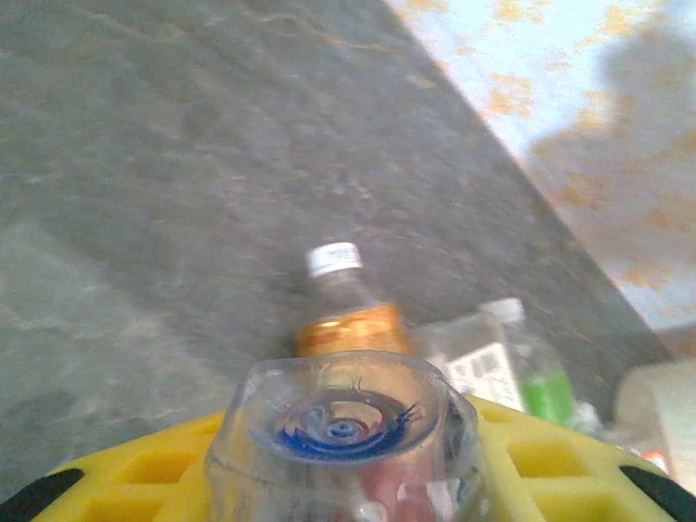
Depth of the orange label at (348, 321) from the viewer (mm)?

227 millimetres

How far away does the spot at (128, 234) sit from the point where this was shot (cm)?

23.4 centimetres

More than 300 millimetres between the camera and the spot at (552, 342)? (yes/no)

yes

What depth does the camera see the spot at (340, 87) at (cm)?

36.6 centimetres

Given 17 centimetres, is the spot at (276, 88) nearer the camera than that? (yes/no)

no

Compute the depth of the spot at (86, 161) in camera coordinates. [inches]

9.1 inches

